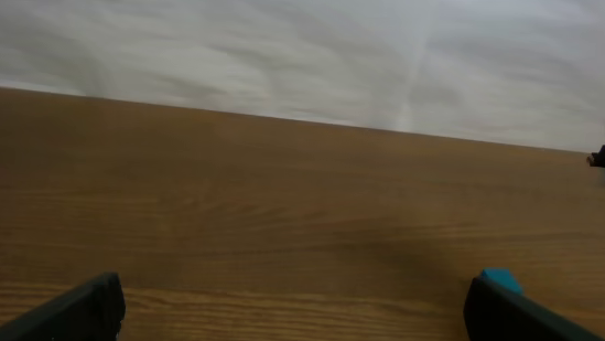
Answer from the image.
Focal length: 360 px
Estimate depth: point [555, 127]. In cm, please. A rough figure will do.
It's roughly 69 centimeters from the lens.

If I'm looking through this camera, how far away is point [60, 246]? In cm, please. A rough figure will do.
Its depth is about 31 centimeters.

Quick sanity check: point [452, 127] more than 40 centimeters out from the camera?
yep

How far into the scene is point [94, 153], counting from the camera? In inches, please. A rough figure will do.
Point [94, 153] sits about 17 inches away.

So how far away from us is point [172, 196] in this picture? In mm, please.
That's 396 millimeters.

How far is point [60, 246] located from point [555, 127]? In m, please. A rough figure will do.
That's roughly 0.81 meters.

